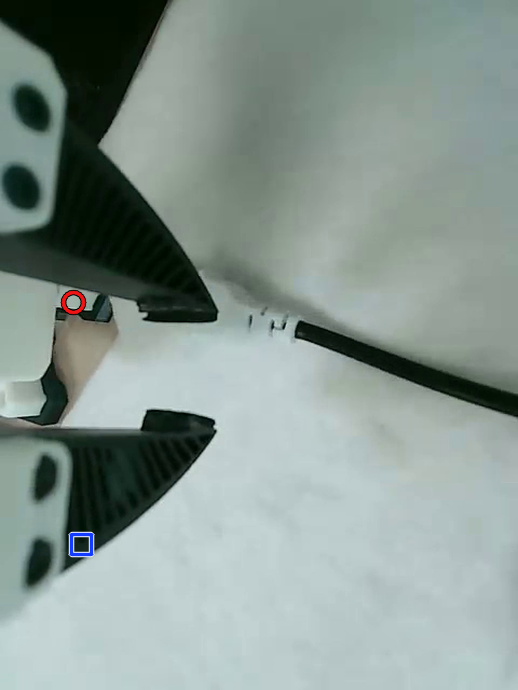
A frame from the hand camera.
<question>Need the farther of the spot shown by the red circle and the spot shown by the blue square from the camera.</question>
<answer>The spot shown by the red circle</answer>
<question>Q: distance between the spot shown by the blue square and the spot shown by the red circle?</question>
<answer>4.8 inches</answer>
